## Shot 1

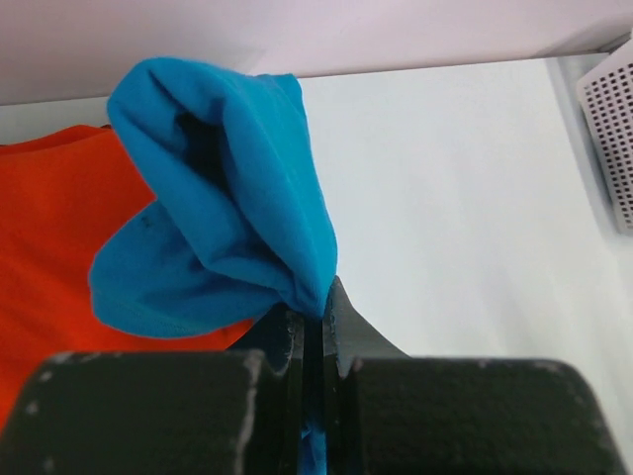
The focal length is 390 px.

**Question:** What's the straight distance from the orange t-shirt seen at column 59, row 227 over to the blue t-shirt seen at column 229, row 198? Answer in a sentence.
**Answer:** That's roughly 18.4 cm.

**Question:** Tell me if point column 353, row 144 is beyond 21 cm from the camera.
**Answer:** yes

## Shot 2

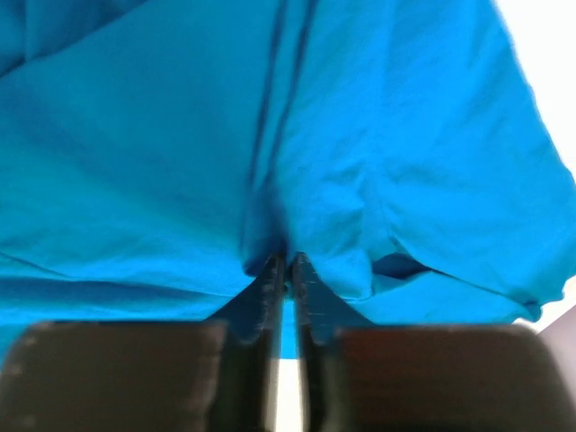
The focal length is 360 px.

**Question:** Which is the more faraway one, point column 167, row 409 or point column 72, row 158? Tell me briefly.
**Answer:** Point column 72, row 158, I'd say.

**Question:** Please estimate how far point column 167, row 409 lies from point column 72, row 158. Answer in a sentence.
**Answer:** It comes to 9.3 cm.

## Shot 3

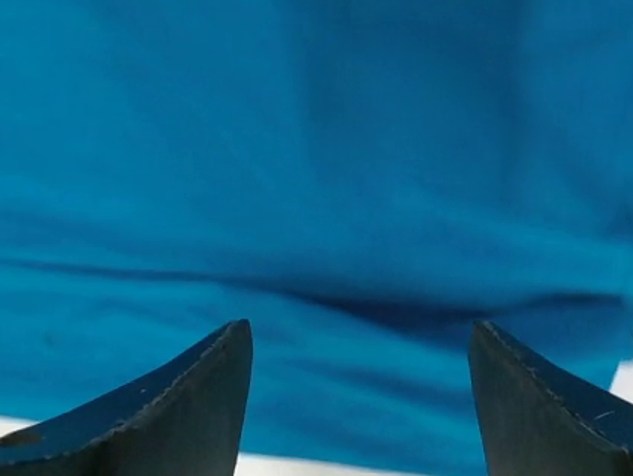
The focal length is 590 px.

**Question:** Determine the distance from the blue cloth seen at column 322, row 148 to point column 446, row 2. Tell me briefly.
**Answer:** Straight line: 6.0 cm.

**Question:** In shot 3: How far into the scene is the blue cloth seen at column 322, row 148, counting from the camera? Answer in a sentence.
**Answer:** It's about 19.4 cm away.

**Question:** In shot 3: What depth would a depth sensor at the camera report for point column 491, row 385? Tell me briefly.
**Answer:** Depth: 12.5 cm.

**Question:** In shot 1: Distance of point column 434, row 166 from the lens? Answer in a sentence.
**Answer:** I'd estimate 45.5 cm.

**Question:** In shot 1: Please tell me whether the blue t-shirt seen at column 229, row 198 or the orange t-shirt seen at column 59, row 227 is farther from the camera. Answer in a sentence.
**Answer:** I'd go with the orange t-shirt.

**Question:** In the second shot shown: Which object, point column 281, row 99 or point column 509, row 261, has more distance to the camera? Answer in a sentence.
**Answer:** Point column 509, row 261 is further.

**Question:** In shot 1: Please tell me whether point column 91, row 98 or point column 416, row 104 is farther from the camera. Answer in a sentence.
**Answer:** That's point column 416, row 104.

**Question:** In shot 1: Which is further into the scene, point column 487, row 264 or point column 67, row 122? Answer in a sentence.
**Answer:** Point column 487, row 264, it's more distant.

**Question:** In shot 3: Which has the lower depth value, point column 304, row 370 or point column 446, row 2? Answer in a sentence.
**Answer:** It's point column 446, row 2.

